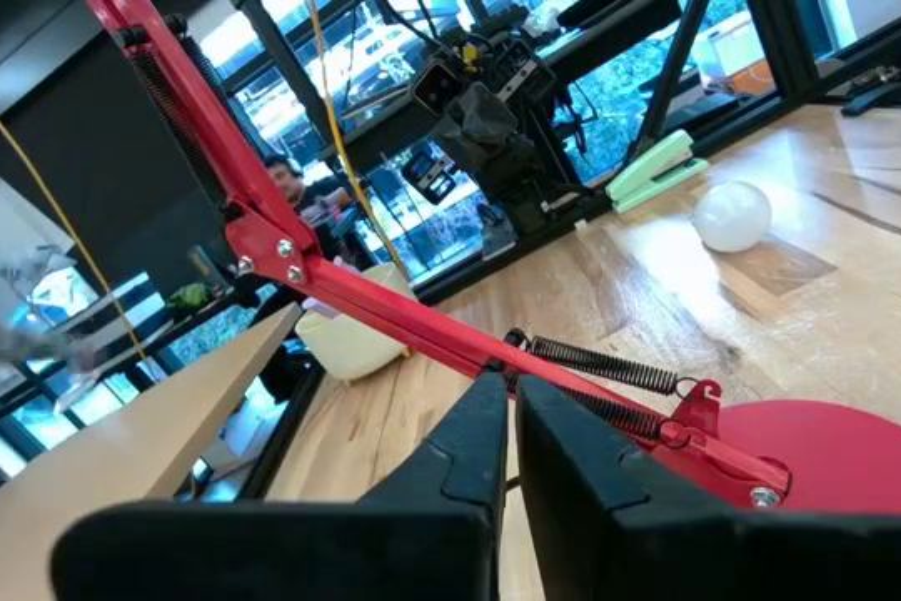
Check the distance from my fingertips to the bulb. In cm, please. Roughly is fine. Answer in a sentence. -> The Euclidean distance from the gripper fingertips to the bulb is 42 cm.
